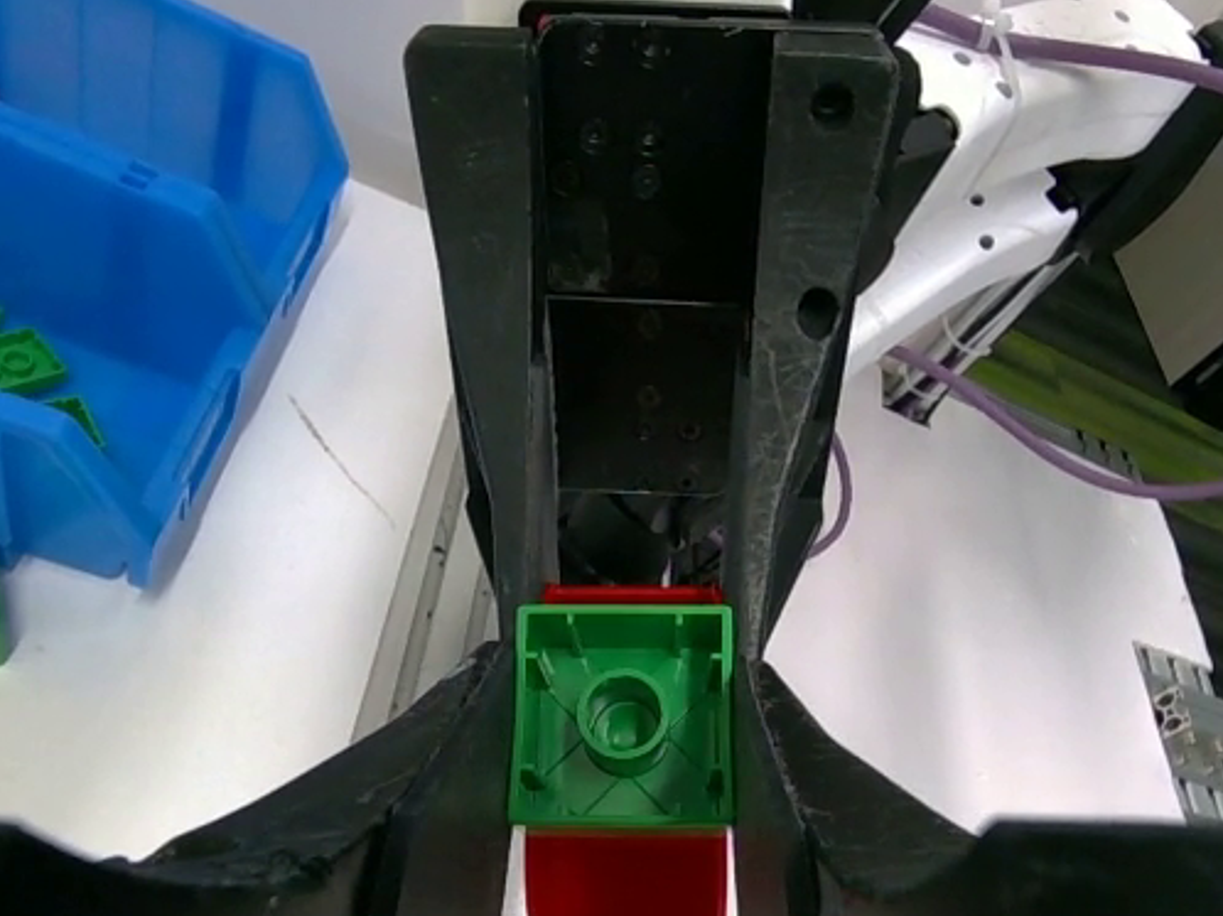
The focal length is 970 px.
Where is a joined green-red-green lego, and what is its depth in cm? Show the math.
Pixel: (622, 683)
Endpoints: (621, 605), (621, 826)
Size in the image = 826 - 605 = 221 px
Actual size ~ 3.2 cm
Depth = focal length * actual size / size in the image = 970 * 3.2 / 221 = 14.0 cm
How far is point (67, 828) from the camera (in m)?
0.379
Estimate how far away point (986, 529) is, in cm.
78.0
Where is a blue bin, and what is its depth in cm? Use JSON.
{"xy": [141, 190], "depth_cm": 42.6}
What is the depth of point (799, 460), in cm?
17.3
